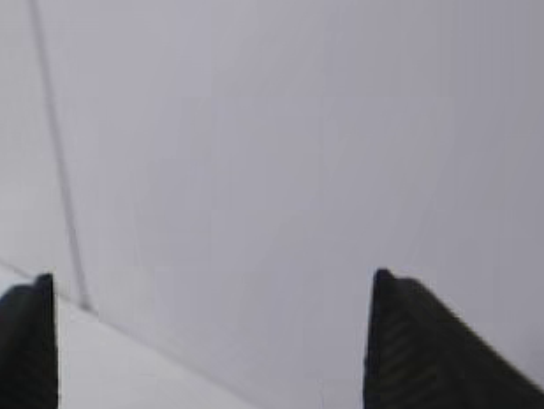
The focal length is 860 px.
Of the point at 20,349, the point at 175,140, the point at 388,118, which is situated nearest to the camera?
the point at 20,349

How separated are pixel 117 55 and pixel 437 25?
8.18 inches

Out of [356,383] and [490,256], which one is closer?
[490,256]

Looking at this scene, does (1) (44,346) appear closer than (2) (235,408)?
Yes

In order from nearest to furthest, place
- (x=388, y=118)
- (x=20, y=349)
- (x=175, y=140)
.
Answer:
(x=20, y=349), (x=388, y=118), (x=175, y=140)

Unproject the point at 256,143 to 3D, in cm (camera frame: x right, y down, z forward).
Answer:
(-0.9, -3.3, 46.3)

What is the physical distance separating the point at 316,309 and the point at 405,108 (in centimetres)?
14.8

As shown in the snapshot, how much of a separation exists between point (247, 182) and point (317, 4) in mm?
121

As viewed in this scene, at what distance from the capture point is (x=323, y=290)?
487 millimetres

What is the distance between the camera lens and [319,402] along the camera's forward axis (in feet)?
1.764

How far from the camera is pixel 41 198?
624 millimetres

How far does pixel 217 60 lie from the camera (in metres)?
0.452

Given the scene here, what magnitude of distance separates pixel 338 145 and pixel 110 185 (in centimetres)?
19.2

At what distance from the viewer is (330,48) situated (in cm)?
40.5

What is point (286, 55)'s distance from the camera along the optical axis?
1.388 ft

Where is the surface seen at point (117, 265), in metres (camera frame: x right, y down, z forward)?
(-0.109, 0.043, 0.605)

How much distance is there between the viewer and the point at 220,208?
505 mm

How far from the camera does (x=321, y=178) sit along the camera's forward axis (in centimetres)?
44.8

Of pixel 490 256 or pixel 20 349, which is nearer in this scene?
pixel 20 349

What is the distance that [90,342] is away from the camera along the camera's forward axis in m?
0.653

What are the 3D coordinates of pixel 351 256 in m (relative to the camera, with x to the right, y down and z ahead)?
(0.041, 0.027, 0.461)

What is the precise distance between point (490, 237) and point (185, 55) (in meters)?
0.184

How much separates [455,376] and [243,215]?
15.98 inches
